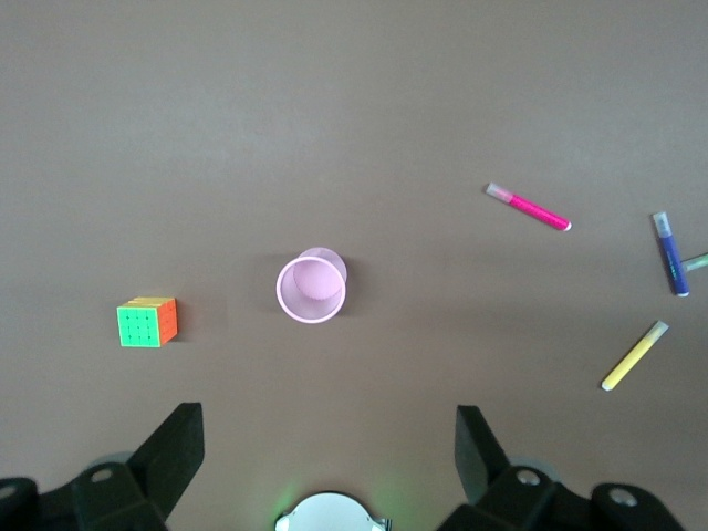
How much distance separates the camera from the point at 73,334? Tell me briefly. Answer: Looking through the camera, the point at 73,334 is about 69.0 centimetres away.
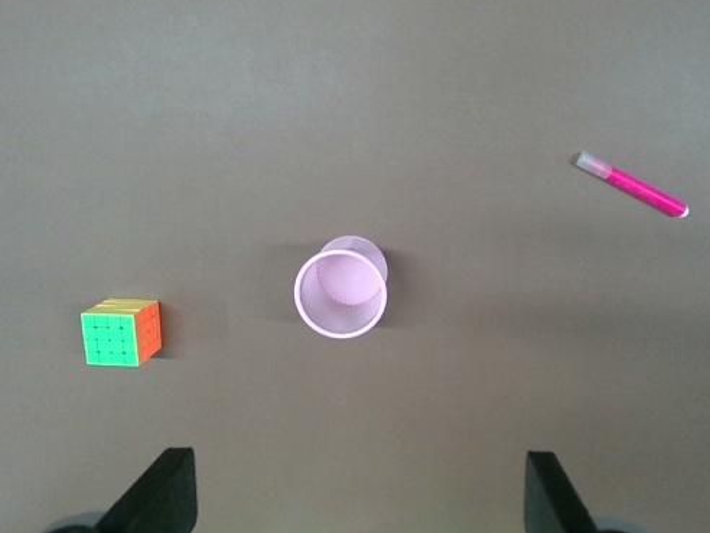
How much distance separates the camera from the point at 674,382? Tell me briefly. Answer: Looking through the camera, the point at 674,382 is about 62.9 centimetres away.
